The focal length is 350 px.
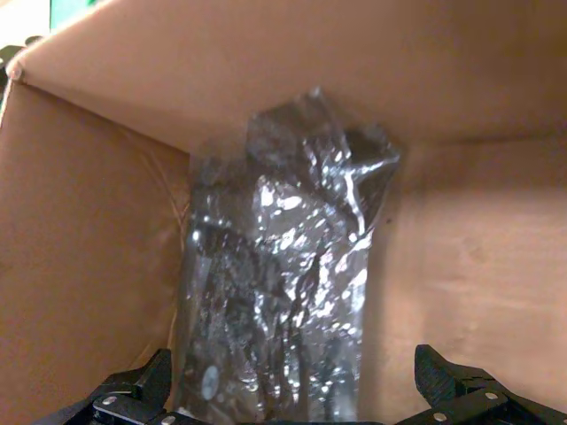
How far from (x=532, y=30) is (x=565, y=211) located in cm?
9.7

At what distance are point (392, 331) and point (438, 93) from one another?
0.432 ft

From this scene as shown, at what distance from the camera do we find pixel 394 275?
20.7 centimetres

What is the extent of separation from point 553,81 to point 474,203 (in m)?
0.072

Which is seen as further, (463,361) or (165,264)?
(165,264)

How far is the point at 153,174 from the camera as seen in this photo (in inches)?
10.25

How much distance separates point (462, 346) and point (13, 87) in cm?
27.7

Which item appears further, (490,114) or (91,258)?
(91,258)

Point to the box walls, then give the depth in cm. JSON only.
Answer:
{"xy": [98, 249], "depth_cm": 22.8}

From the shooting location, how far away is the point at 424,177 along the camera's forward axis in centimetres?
20.7

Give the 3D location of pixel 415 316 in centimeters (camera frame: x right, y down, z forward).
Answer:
(7.6, 6.0, 19.6)

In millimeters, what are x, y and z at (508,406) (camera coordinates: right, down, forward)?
(66, 57, 100)

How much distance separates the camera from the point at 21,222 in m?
0.191

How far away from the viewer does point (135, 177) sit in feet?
0.814

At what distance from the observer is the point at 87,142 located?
21.8cm

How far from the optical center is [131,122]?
0.230m

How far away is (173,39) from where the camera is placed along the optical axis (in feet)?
0.467

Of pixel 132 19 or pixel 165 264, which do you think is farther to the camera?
pixel 165 264
